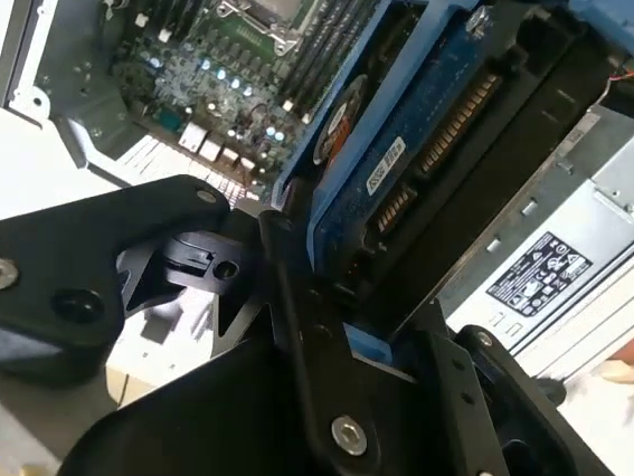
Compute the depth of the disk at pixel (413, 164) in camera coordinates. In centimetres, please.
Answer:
9.6 centimetres
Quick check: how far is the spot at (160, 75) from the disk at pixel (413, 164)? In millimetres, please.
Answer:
359 millimetres
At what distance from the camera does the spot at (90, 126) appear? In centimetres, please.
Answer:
29.5 centimetres
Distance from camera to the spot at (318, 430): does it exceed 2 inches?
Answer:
Yes
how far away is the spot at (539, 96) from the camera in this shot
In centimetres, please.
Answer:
8.4 centimetres
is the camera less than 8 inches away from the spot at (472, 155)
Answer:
Yes
